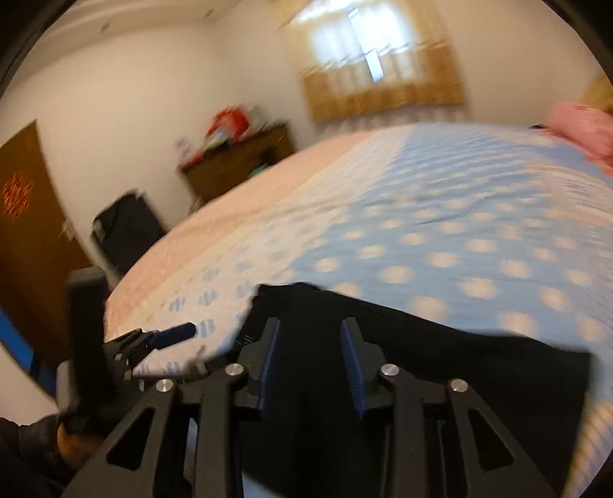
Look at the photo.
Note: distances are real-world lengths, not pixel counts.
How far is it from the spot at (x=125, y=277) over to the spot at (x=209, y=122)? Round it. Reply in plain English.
The spot at (x=209, y=122) lies at a distance from the spot at (x=125, y=277) of about 2.3 metres.

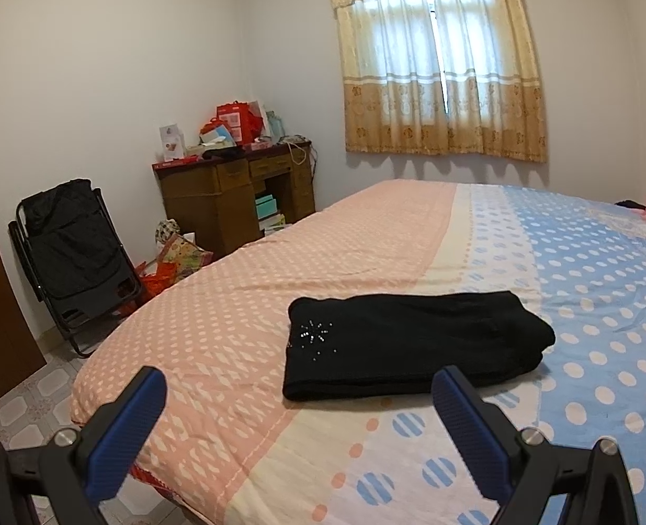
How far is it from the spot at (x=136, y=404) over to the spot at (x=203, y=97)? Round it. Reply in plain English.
The spot at (x=203, y=97) lies at a distance from the spot at (x=136, y=404) of about 2.6 metres.

